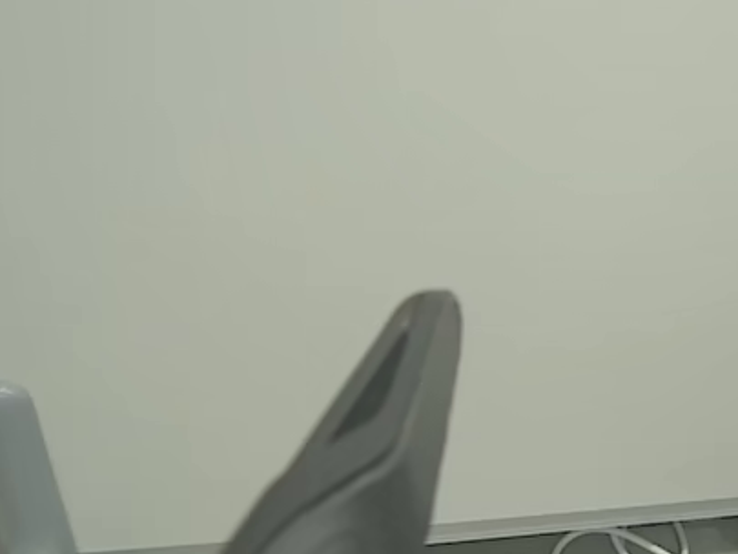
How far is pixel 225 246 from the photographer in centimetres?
73.5

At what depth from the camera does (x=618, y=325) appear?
722mm

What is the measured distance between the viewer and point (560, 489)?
794mm

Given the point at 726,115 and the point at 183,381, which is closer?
the point at 726,115

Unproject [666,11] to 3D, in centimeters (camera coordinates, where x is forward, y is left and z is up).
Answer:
(61.6, -21.0, 19.5)

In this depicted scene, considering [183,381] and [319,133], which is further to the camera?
[183,381]

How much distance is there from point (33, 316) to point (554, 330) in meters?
0.395

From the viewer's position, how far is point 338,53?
2.176ft

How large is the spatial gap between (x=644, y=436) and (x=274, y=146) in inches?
15.32

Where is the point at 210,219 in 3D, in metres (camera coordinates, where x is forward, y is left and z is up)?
(0.727, 0.110, 0.043)

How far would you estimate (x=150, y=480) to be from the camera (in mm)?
830

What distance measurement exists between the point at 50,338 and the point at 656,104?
0.498m

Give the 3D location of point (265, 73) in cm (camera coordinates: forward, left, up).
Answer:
(67.7, 6.8, 14.4)

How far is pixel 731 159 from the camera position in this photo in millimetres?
652

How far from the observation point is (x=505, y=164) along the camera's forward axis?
679mm

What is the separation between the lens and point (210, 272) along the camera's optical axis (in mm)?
745

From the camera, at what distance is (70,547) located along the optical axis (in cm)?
85.9

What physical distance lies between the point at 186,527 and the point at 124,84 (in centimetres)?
38.1

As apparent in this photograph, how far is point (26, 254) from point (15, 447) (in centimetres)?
16.6

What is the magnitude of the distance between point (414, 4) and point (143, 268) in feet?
0.945
